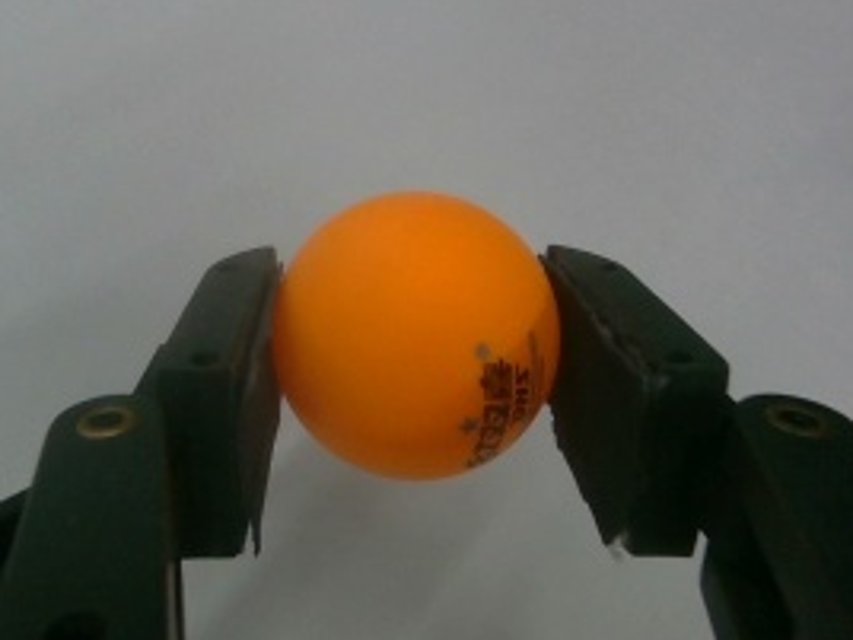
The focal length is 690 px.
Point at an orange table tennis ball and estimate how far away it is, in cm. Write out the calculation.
Position in the image: (415, 316)
Edge pixels: (415, 192), (415, 476)
Size in the image = 476 − 192 = 284 px
Actual size ≈ 3.1 cm
Distance = focal length × actual size / size in the image = 690 × 3.1 / 284 = 7.5 cm
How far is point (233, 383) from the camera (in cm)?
7.1
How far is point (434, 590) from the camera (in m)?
0.139
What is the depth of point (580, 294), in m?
0.082
